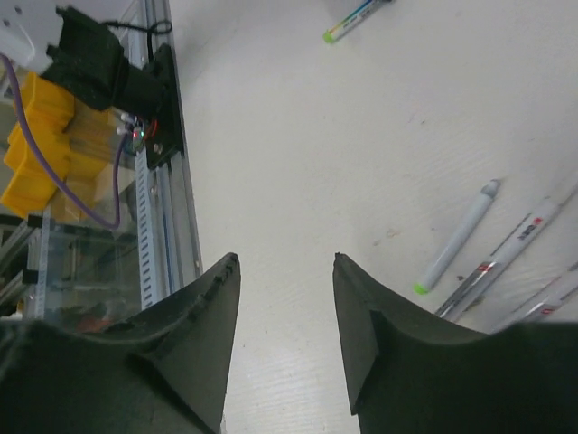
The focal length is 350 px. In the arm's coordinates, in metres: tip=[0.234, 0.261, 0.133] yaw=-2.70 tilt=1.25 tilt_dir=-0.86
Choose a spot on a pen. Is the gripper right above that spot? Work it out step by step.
Pen: at (484, 198)
Going straight down, the gripper lands at: (397, 282)
Error right in the picture ≈ 0.060 m
Error up in the picture ≈ 0.046 m
Picture right, in the arm's axes = (cos(yaw), sin(yaw)) = (cos(-2.70), sin(-2.70)) = (-0.904, -0.427)
Picture up, in the arm's axes = (-sin(yaw), cos(yaw)) = (0.427, -0.904)
Move = error right × picture right + error up × picture up = 0.060 × (-0.904, -0.427) + 0.046 × (0.427, -0.904) = (-0.035, -0.067) m
Target = tip + move = (0.234, 0.261) + (-0.035, -0.067) = (0.199, 0.194) m
Distance to move = √((-0.035)² + (-0.067)²) = 0.076 m
Lined up (within 0.02 m)? 0.076 ≥ 0.02, so no
